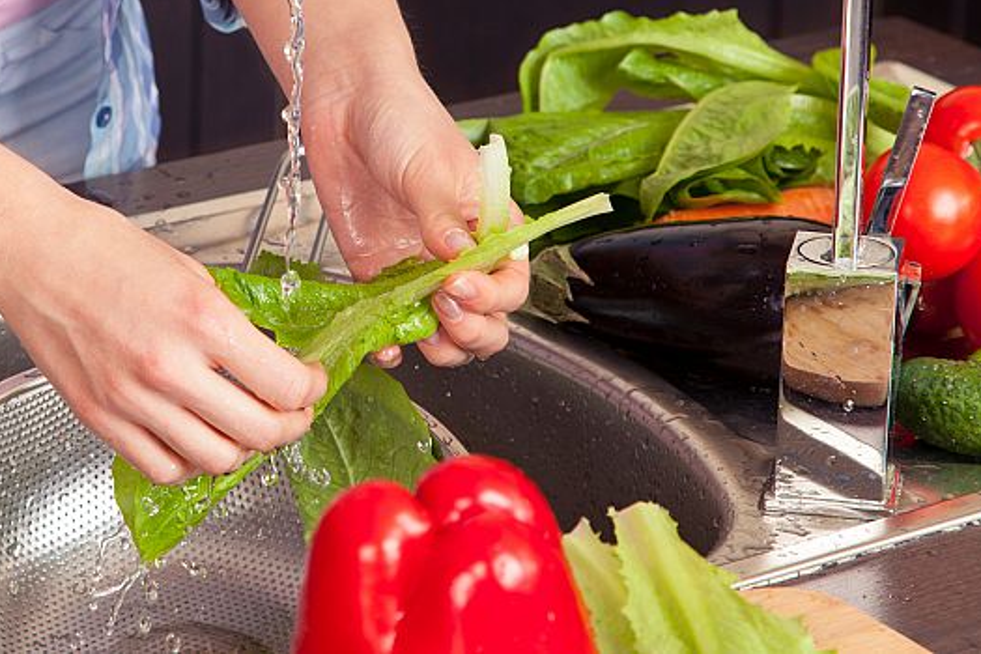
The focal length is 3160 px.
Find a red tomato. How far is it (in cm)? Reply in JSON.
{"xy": [938, 210], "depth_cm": 140.7}
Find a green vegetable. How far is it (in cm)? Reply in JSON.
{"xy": [320, 346], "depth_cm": 131.1}
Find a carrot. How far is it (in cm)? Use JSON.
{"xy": [781, 208], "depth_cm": 151.7}
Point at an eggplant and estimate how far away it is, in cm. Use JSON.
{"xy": [679, 292], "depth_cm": 143.3}
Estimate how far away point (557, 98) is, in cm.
162.4
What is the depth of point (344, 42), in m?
1.48
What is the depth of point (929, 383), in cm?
135.5
